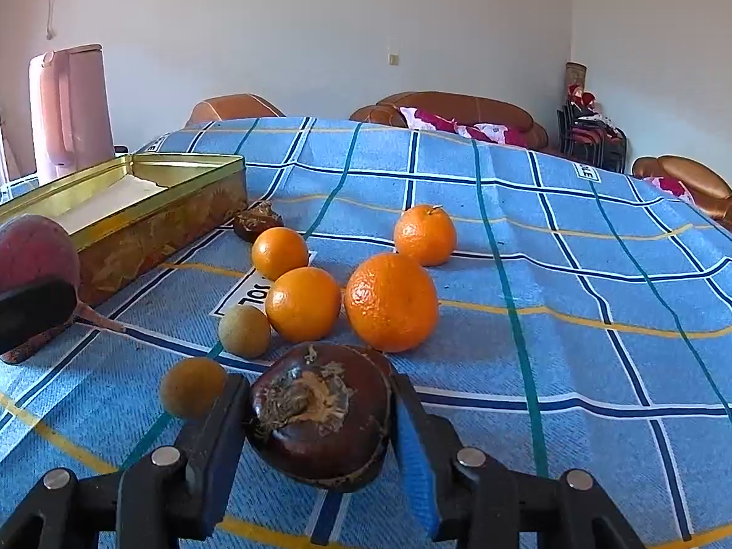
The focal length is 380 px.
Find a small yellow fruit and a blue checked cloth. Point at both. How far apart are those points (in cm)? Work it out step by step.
Small yellow fruit: pixel (243, 330), depth ≈ 17.4 cm
Blue checked cloth: pixel (610, 333), depth ≈ 18.7 cm
Gap in the image plane ≈ 22.3 cm
Depth gap = 18.7 - 17.4 = 1.3 cm
Straight-line distance = √(gap in the image plane² + depth gap²) = √(22.3² + 1.3²) = 22.3 cm
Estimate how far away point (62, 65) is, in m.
0.35
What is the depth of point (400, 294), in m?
0.17
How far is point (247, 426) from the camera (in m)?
0.10
